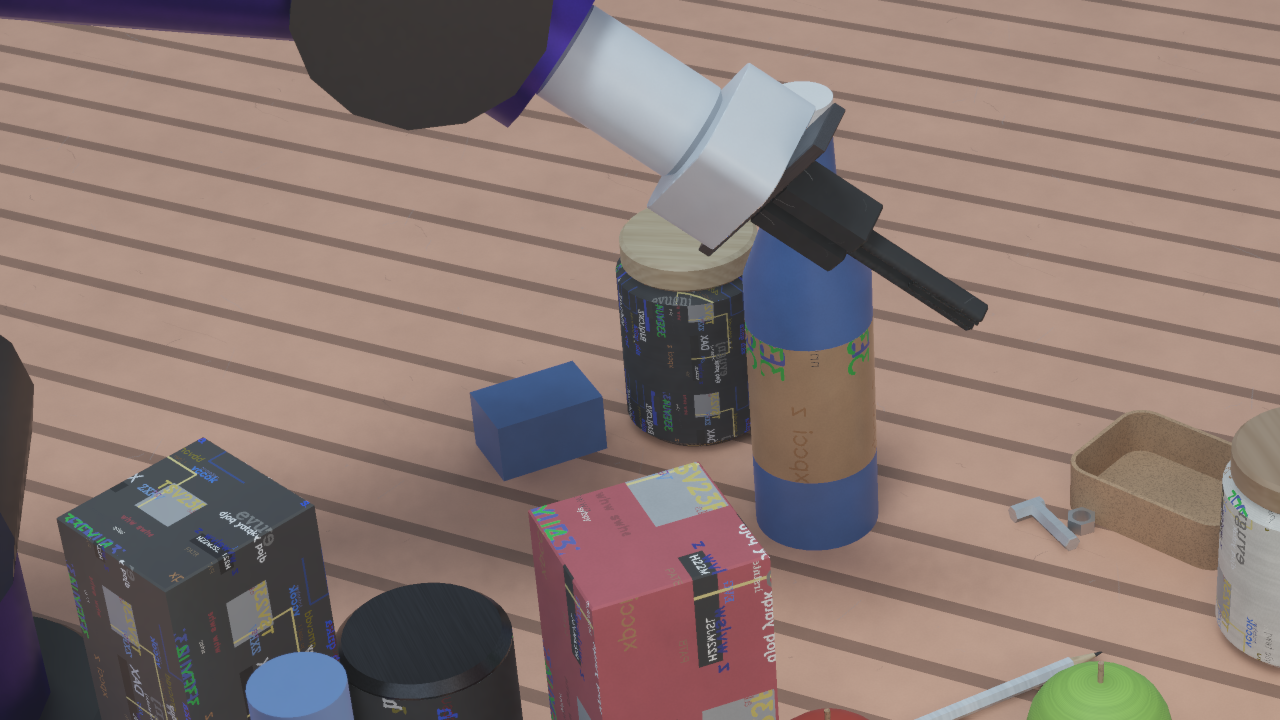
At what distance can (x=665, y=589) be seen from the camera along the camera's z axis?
1029mm

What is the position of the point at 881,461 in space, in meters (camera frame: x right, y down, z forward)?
(0.121, 0.051, 1.429)

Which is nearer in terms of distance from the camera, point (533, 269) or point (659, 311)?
point (659, 311)

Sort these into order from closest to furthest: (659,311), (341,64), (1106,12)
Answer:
(341,64) < (659,311) < (1106,12)

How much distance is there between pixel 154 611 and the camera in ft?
3.471

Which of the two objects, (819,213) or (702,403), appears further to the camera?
(702,403)

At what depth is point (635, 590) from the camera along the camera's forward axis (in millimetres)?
1028

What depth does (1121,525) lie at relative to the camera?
4.469ft

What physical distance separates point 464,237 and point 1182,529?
49.3cm

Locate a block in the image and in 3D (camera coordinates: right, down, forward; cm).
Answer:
(538, 420), at (-5.1, 3.0, 142.7)

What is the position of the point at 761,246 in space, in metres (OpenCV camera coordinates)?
(0.056, -0.052, 1.302)

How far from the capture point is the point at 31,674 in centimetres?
124.1

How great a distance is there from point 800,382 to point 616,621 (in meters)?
0.313

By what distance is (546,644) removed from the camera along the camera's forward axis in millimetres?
1104

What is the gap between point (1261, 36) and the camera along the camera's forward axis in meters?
1.780

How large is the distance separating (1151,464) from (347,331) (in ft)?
1.471

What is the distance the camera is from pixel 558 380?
4.764ft

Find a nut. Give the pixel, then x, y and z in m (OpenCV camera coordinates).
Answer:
(1081, 521), at (0.213, 0.078, 1.376)

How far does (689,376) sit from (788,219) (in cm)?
23.7
